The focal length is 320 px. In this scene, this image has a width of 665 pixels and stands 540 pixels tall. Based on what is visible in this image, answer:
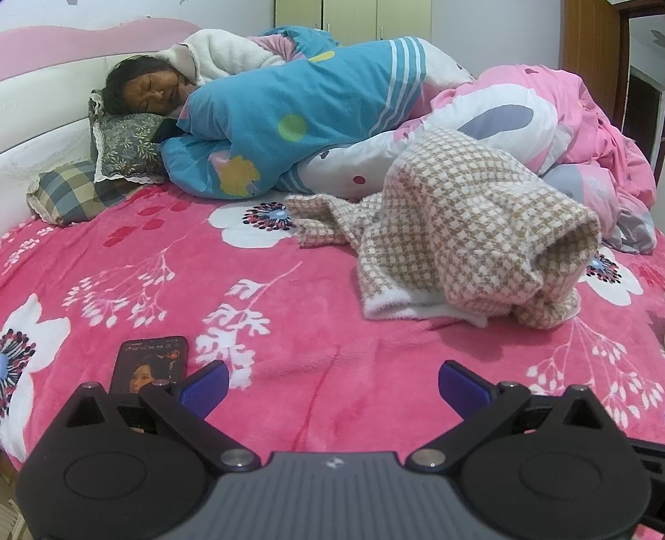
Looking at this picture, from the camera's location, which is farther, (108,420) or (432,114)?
(432,114)

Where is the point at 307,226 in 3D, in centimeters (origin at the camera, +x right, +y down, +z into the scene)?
(-3.4, -6.1, 45.4)

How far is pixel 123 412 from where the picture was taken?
0.256ft

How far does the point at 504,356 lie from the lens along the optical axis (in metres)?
0.294

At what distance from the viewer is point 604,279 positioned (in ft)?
1.354

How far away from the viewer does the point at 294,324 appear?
312 millimetres

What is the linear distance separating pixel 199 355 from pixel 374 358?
6.21 inches

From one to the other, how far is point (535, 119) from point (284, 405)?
64.9cm

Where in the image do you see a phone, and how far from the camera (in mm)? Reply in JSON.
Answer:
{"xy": [150, 363], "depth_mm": 244}

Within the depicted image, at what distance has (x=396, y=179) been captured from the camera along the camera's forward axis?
0.376 metres

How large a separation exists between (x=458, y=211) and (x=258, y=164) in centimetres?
34.4

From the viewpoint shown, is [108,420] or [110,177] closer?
[108,420]

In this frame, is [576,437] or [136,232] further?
[136,232]

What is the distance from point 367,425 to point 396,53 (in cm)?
63.4

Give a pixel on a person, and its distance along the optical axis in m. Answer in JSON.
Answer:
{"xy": [143, 89], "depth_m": 0.617}

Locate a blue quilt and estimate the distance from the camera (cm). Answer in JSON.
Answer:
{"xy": [287, 120], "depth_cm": 49.7}

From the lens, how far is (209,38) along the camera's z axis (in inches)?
25.69

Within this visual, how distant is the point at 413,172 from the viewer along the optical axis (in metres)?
0.357

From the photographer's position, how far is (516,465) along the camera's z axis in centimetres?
5.1

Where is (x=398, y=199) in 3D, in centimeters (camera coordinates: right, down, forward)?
(7.8, -8.5, 38.1)

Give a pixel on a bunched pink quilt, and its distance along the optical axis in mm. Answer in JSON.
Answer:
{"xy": [548, 129], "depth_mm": 503}
